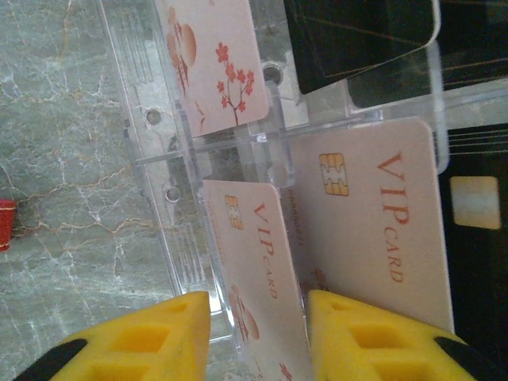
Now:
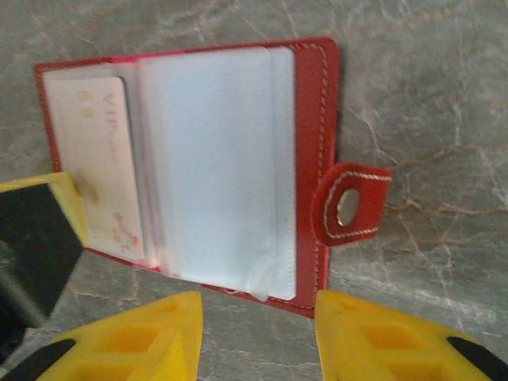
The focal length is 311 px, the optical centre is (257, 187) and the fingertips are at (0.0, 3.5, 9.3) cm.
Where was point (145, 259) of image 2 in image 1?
out of view
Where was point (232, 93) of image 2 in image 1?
out of view
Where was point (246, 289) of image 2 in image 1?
out of view
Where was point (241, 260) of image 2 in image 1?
out of view
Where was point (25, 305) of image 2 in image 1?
out of view
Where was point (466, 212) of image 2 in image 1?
[76, 227]
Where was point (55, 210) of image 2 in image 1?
out of view
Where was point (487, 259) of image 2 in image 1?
[94, 256]
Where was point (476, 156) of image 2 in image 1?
[76, 191]
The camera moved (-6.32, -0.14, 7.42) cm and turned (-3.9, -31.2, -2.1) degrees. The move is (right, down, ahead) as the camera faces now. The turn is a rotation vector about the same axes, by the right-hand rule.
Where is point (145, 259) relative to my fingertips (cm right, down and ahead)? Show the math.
Same point in image 1: out of view, so can't triangulate
Estimated depth: about 15.4 cm
Right of the camera = (x - centre x) * depth / focal length = (145 - 257) * 15.4 / 311 = -5.5 cm
Down from the camera = (y - centre y) * depth / focal length = (259 - 187) * 15.4 / 311 = 3.6 cm
From the fingertips = (right, down, depth) - fingertips = (-5.5, 3.6, 15.4) - (0.0, 3.5, 9.3) = (-5.5, 0.1, 6.1) cm
Would closing now pinch that exact spot? no
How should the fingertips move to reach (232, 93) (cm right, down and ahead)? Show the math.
Same point in image 1: out of view, so can't triangulate
Estimated depth: about 11.4 cm
Right of the camera = (x - centre x) * depth / focal length = (232 - 257) * 11.4 / 311 = -0.9 cm
Down from the camera = (y - centre y) * depth / focal length = (93 - 187) * 11.4 / 311 = -3.4 cm
From the fingertips = (right, down, depth) - fingertips = (-0.9, -3.4, 11.4) - (0.0, 3.5, 9.3) = (-0.9, -6.9, 2.1) cm
Would closing now pinch that exact spot? no
